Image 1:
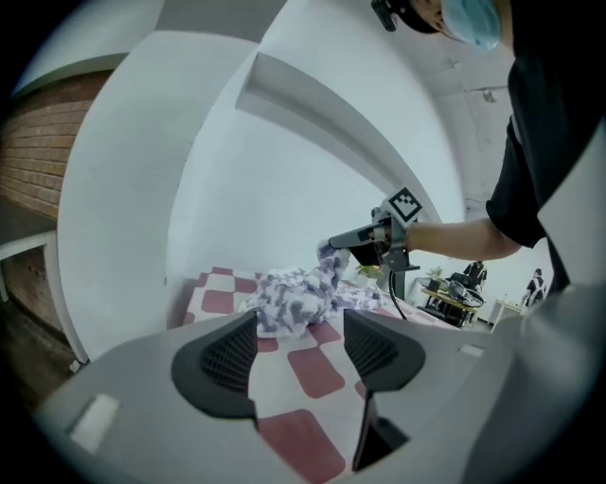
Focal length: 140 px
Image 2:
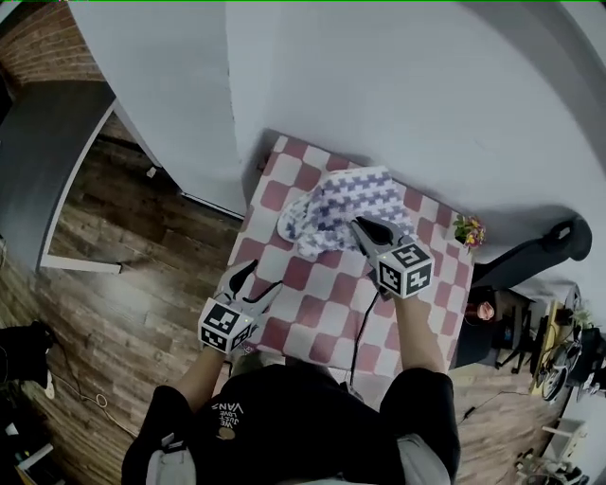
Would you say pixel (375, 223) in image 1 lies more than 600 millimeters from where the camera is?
No.
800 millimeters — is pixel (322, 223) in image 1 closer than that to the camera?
Yes.
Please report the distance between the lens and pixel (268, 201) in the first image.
About 515 millimeters.
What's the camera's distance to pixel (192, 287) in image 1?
About 423 millimeters.
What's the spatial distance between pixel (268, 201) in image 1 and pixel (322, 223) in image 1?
About 262 millimeters.
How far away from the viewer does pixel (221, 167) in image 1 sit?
About 418 millimeters.
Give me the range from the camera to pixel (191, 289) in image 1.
About 420 millimeters.
